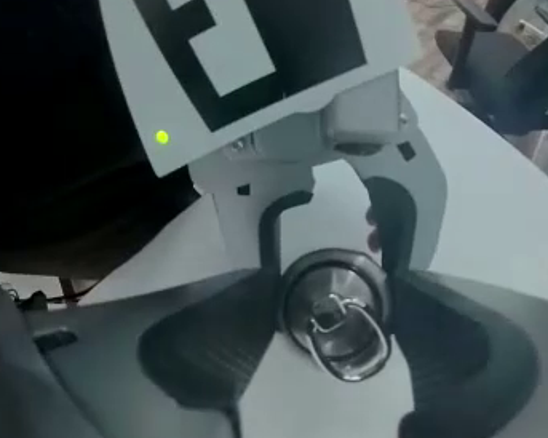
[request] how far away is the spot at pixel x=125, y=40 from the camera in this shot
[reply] Around 0.05 metres
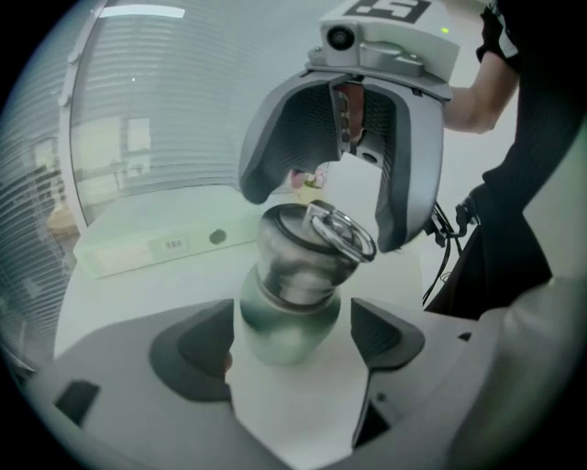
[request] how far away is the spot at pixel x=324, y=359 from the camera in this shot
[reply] Around 0.12 metres
